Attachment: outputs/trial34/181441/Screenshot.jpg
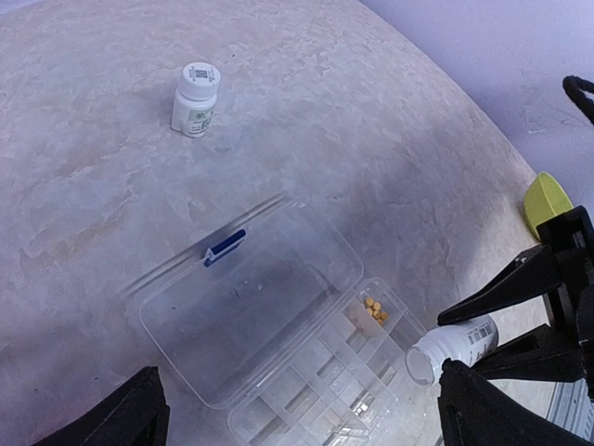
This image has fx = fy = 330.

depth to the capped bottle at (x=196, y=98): 192 mm.
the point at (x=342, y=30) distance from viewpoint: 426 mm.
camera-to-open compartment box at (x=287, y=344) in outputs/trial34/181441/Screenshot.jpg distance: 179 mm.
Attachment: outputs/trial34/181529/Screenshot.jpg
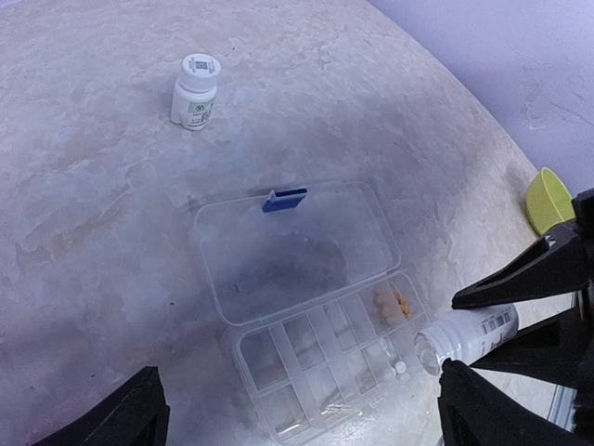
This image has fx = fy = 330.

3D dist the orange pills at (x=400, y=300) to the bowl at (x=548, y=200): 269 mm.
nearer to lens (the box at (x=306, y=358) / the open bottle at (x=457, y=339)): The open bottle.
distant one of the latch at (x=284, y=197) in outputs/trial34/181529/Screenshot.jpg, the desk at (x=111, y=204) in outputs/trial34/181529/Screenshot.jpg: The latch.
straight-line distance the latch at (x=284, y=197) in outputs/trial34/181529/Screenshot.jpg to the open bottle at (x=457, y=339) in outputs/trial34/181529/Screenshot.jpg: 132 mm.
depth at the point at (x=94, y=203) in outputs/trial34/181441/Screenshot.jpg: 172 mm.
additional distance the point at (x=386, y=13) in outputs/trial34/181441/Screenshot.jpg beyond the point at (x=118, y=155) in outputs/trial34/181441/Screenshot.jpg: 407 mm.
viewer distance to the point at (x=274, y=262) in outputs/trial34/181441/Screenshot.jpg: 202 mm.
